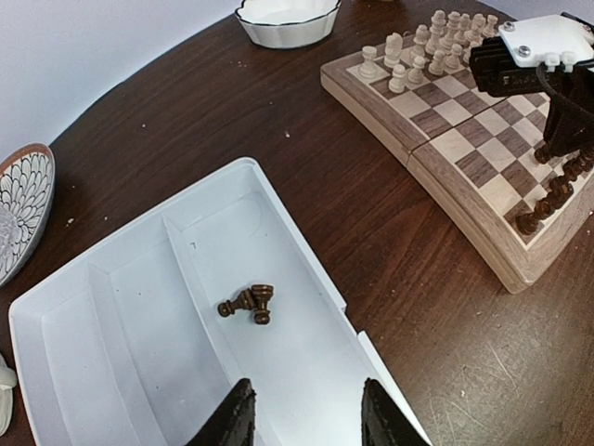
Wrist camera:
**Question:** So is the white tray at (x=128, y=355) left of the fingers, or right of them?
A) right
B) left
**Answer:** B)

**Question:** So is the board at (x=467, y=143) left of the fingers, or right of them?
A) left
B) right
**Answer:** B)

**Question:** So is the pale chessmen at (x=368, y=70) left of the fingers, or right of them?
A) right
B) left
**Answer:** A)

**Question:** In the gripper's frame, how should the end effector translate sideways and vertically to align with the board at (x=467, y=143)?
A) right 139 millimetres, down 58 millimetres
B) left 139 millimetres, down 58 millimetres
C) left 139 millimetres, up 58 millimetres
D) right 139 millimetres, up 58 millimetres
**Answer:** D)

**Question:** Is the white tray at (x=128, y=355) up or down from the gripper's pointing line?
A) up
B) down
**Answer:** B)

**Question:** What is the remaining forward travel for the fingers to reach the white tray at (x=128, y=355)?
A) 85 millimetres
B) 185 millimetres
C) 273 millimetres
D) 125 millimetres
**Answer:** A)

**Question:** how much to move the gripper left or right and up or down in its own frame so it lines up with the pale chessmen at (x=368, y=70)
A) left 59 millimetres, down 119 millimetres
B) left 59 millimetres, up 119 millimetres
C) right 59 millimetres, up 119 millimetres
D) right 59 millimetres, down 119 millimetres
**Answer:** C)

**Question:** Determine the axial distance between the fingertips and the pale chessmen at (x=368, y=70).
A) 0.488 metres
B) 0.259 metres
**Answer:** B)

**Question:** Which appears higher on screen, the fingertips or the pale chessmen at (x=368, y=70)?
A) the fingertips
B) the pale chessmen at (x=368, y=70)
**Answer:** B)

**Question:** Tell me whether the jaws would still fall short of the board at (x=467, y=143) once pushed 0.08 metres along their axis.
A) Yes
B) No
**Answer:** A)

